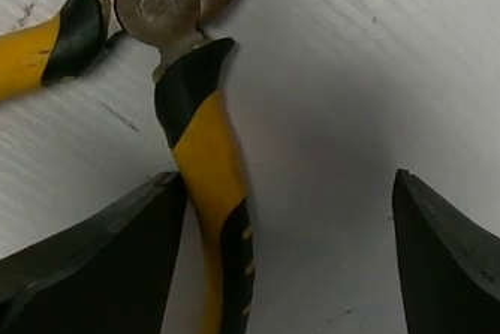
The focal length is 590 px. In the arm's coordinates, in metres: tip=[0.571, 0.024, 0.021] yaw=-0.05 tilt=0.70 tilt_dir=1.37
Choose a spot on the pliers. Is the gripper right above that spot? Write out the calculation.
Pliers: at (159, 3)
Going straight down, the gripper lands at: (286, 186)
Error right in the picture ≈ -0.028 m
Error up in the picture ≈ 0.045 m
Picture right, in the arm's axes = (cos(yaw), sin(yaw)) = (cos(-0.05), sin(-0.05)) = (0.999, -0.050)
Picture up, in the arm's axes = (-sin(yaw), cos(yaw)) = (0.050, 0.999)
Move = error right · picture right + error up · picture up = -0.028 · (0.999, -0.050) + 0.045 · (0.050, 0.999) = (-0.026, 0.046) m
Goal = tip + move = (0.571, 0.024) + (-0.026, 0.046) = (0.545, 0.070) m
Distance to move = √((-0.026)² + 0.046²) = 0.053 m
Lined up (within 0.02 m)? 0.053 ≥ 0.02, so no
